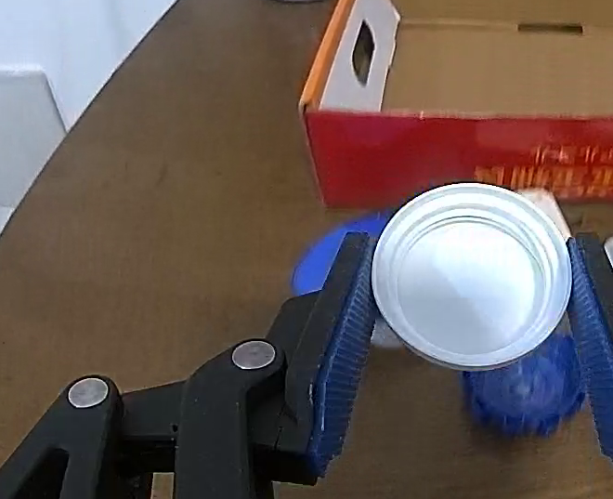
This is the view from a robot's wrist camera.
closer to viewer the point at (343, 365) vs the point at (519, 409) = The point at (343, 365)
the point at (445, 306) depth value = 11.0 cm
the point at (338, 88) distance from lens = 32.1 cm
